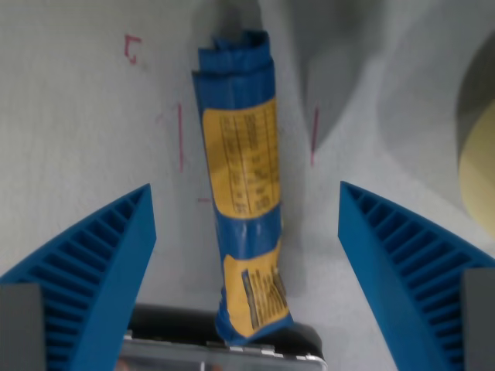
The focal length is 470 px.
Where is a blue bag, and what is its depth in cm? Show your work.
Location: (241, 178)
Edges: (212, 190), (280, 184)
Span in pixels = √((280 - 212)² + (190 - 184)²) = 68 px
True span ≈ 3.1 cm
Distance = focal length · true span / span in pixels = 470 · 3.1 / 68 = 21.4 cm
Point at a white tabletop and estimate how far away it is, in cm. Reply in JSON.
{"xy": [69, 124], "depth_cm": 22.5}
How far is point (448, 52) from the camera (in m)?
0.213
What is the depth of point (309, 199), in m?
0.242
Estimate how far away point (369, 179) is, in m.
0.238
